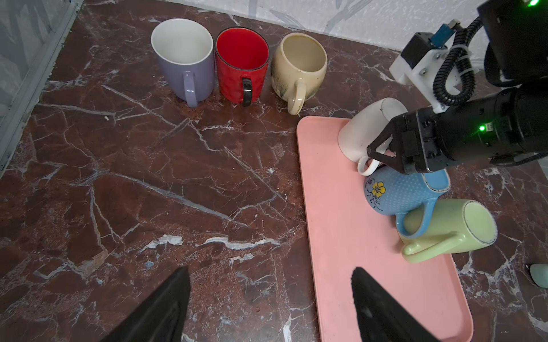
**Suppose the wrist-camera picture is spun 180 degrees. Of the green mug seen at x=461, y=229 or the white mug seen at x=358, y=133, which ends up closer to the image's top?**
the green mug

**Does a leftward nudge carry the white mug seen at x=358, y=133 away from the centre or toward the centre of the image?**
toward the centre

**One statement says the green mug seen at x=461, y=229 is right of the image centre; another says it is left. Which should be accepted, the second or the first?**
the first

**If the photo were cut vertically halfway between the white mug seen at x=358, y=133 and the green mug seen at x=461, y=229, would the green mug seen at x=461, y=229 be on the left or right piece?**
right

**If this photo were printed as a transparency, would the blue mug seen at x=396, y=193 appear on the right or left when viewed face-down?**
left

